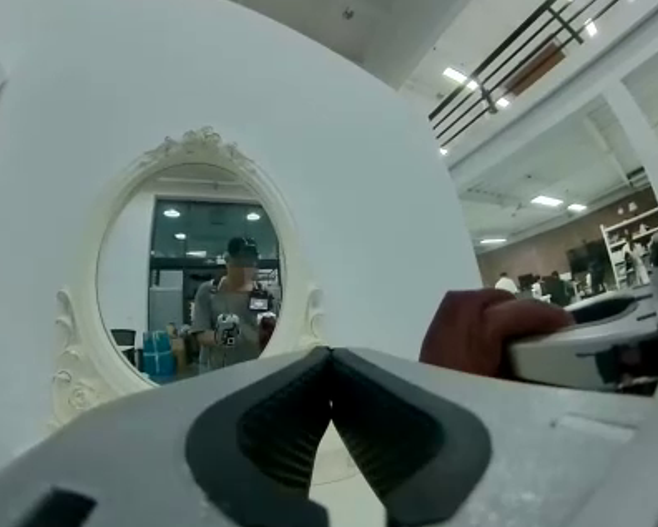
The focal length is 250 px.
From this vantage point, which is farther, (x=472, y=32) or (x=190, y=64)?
(x=472, y=32)

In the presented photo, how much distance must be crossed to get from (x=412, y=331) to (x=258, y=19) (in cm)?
149.2

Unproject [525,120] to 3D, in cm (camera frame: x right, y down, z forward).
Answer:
(218.9, -150.0, 206.4)

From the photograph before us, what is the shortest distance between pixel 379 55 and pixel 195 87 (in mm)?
4696

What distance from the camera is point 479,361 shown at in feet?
0.511

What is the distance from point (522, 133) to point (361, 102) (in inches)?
97.27

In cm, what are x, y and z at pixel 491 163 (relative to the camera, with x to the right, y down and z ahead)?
(203.7, -119.3, 265.9)

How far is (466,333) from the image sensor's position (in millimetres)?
170

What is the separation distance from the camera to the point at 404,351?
2.459 ft

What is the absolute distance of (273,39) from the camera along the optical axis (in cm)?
83.4

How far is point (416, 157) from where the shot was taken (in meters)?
1.004

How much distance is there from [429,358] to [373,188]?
742 mm

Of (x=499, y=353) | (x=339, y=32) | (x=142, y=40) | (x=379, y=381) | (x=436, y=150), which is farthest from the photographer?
(x=339, y=32)

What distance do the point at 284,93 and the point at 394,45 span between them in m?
4.324

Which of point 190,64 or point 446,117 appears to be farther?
point 446,117

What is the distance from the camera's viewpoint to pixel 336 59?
38.42 inches

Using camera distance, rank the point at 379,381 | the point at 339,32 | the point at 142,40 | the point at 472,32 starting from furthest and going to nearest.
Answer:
1. the point at 339,32
2. the point at 472,32
3. the point at 142,40
4. the point at 379,381

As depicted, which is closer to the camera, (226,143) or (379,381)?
(379,381)

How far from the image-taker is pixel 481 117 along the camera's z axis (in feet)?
9.114

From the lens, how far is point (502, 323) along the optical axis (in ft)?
0.494

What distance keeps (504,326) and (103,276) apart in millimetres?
720

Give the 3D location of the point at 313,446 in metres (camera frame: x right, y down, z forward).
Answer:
(-0.007, 0.081, 0.101)

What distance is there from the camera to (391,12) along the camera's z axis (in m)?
3.005
